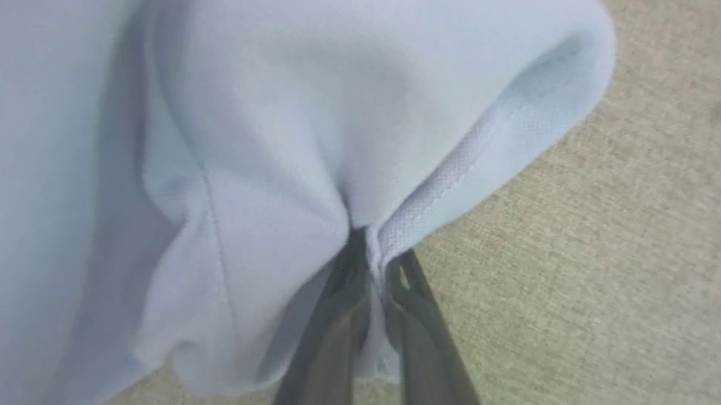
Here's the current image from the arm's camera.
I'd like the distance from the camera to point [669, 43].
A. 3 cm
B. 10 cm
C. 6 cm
B
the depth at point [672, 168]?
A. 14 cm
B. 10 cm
B
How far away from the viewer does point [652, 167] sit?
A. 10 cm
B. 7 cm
A
